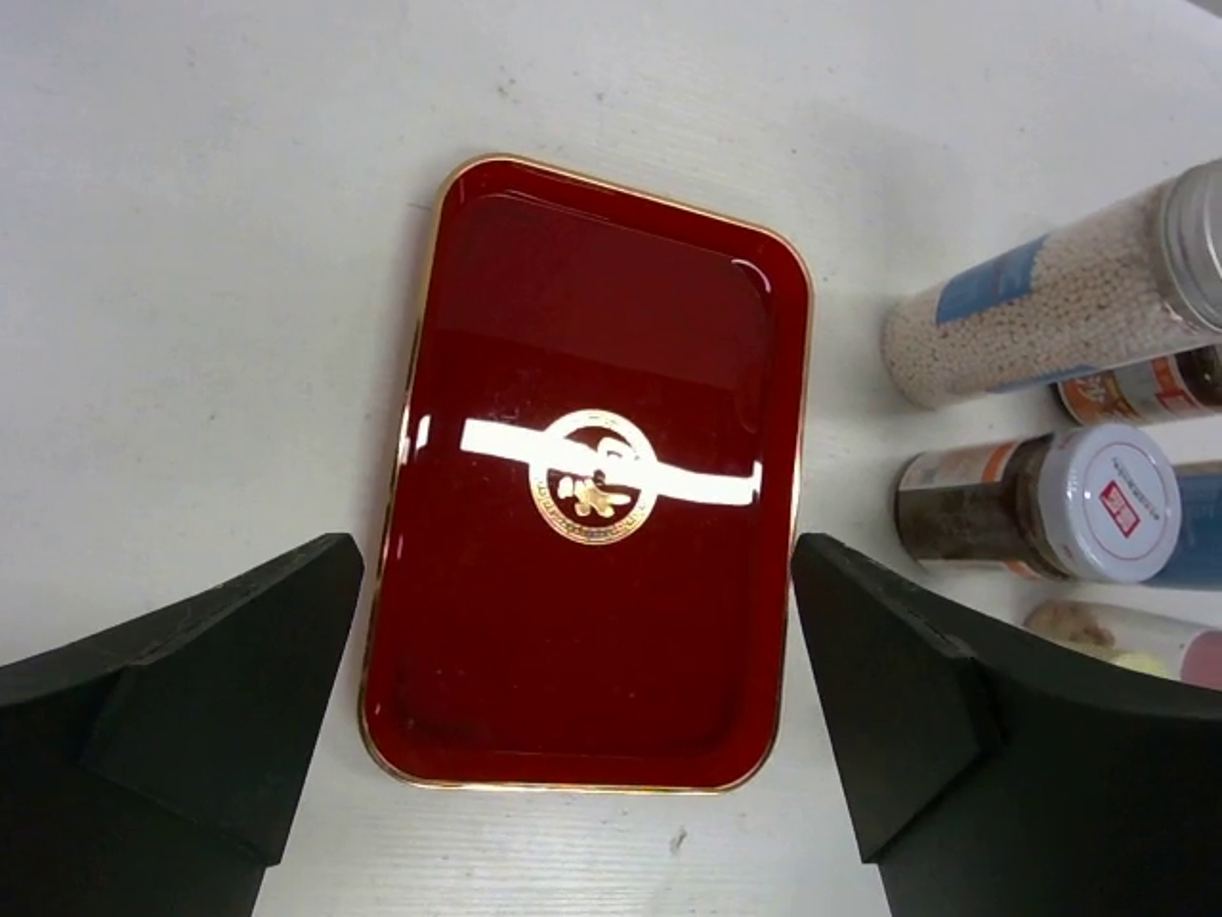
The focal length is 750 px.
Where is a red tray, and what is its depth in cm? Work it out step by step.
Pixel: (579, 631)
Edges: (560, 784), (634, 192)
Apparent size = sqrt((634 - 560)^2 + (784 - 192)^2) = 597 px
Real size: about 24.1 cm
Depth = focal length * real size / apparent size = 750 * 24.1 / 597 = 30.3 cm
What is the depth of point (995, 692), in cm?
7.4
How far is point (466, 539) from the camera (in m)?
0.289
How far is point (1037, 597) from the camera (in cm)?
38.2
